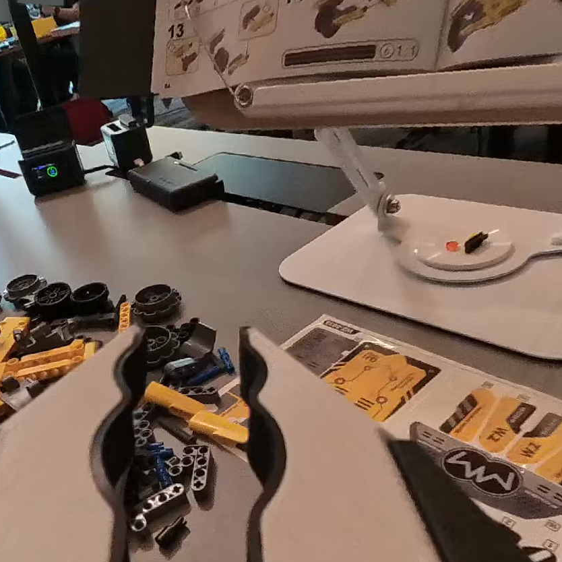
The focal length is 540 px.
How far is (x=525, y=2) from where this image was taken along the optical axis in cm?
26.3

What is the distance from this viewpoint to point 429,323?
13.93 inches

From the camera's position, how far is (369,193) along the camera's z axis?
445 mm

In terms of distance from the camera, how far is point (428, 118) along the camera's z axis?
0.297 meters
